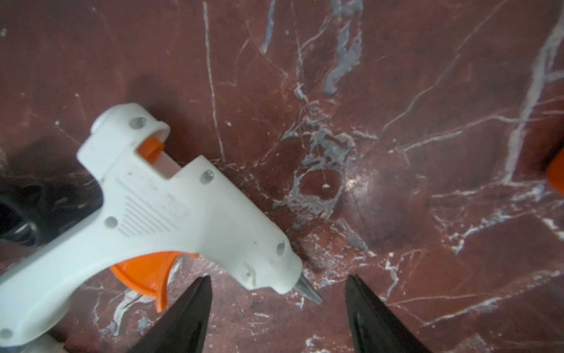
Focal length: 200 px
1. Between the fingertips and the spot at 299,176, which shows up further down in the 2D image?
In the 2D image, the fingertips appear further down.
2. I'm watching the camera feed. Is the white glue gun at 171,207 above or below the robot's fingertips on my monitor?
In the picture, the white glue gun at 171,207 is above the robot's fingertips.
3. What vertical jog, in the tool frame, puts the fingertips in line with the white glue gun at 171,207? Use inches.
Move 1.6 inches up.
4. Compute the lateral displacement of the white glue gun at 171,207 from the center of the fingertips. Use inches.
It comes to 1.7 inches to the left.
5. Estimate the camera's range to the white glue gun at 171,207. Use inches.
Around 3.2 inches.
